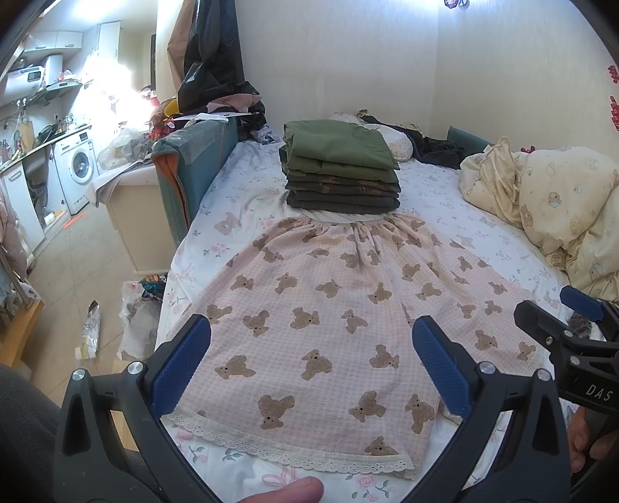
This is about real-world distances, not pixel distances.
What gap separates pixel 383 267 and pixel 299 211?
26.1 cm

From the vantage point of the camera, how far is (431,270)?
16.85 inches

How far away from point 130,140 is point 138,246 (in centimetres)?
39.8

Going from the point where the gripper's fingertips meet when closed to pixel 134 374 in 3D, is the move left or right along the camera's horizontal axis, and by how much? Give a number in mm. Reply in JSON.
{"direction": "left", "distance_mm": 59}

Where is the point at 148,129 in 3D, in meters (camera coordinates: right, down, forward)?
(-0.603, -0.455, 0.660)

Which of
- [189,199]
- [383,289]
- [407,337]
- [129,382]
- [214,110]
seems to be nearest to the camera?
[129,382]

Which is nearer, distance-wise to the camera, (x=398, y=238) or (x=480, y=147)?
(x=398, y=238)

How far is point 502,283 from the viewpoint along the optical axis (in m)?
0.400

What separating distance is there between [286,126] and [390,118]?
1.328 metres

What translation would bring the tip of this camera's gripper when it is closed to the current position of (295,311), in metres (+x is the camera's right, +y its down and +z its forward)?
(-0.020, 0.056, 0.216)

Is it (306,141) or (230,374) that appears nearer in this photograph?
(230,374)

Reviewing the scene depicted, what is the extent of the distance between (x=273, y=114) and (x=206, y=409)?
5.425 ft

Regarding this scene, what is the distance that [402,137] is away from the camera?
1.147 metres

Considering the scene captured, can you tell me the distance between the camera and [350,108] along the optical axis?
1.470 meters

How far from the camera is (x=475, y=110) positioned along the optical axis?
1.061 m

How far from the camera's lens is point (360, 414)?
0.218 meters

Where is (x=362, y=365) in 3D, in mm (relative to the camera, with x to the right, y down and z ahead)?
(69, 148, 277)

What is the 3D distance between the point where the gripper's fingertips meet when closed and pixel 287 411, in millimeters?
170

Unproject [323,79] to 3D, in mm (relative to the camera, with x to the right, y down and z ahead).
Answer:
(99, -1160, 1322)

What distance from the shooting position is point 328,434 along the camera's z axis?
0.199m

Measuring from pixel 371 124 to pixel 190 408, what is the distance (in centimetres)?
150.7

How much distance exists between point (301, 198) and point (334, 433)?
1.645ft

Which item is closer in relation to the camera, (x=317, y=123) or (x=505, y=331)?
(x=505, y=331)

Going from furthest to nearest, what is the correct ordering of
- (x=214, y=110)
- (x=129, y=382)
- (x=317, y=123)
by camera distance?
(x=214, y=110)
(x=317, y=123)
(x=129, y=382)

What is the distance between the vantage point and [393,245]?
0.497 meters

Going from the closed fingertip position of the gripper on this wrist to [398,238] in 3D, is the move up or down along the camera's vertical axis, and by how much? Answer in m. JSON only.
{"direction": "up", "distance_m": 0.061}

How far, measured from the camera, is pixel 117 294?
869 mm
